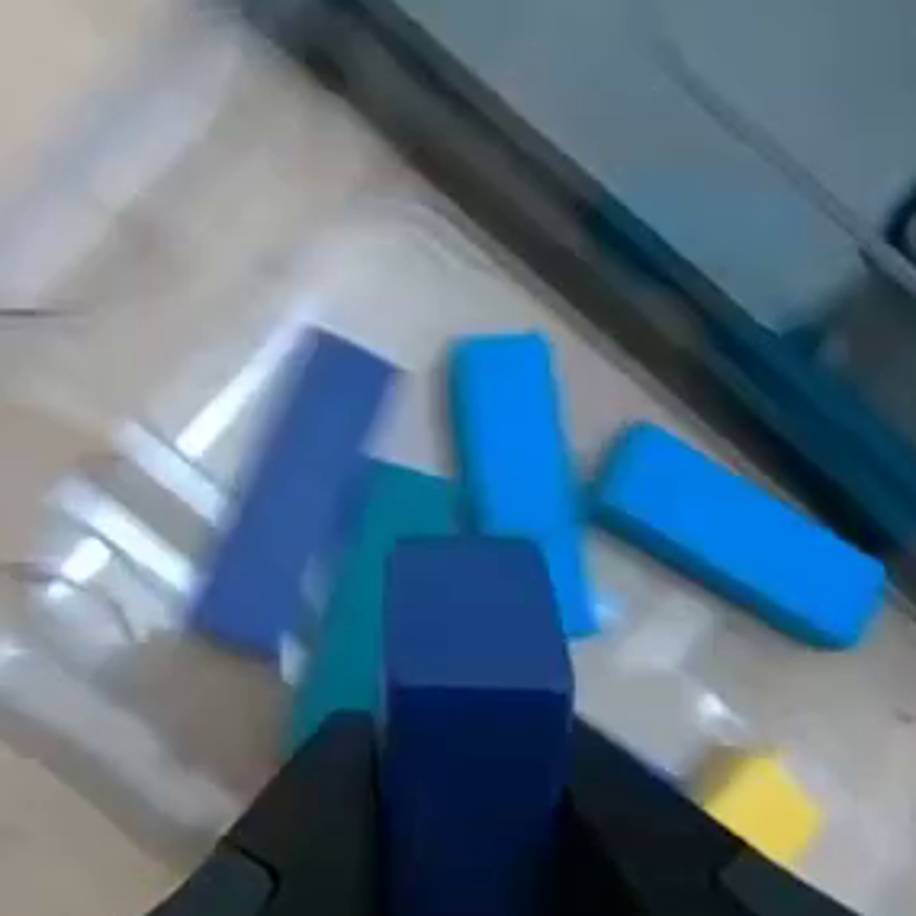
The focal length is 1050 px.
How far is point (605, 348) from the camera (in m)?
0.272
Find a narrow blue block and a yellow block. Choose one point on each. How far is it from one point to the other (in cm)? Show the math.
Narrow blue block: at (676, 502), depth ~ 25.3 cm
Yellow block: at (747, 792), depth ~ 25.0 cm
Gap in the image plane ~ 7.1 cm
Depth gap = 25.3 - 25.0 = 0.3 cm
Straight-line distance = sqrt(gap in the image plane**2 + depth gap**2) = sqrt(7.1**2 + 0.3**2) = 7.1 cm
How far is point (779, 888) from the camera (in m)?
0.067
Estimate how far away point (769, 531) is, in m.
0.257
